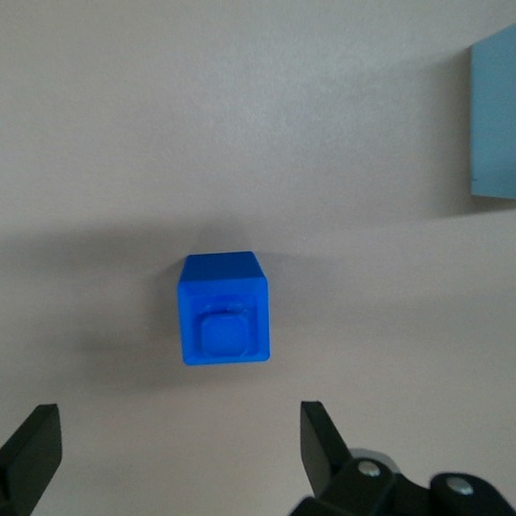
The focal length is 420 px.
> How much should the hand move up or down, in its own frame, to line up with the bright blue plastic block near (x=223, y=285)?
up 3.3 centimetres
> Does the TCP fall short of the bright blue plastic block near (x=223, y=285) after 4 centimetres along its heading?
yes
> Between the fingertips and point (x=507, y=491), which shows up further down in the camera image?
point (x=507, y=491)
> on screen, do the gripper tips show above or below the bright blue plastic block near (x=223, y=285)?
below
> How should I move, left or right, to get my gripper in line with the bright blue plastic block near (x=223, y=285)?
right
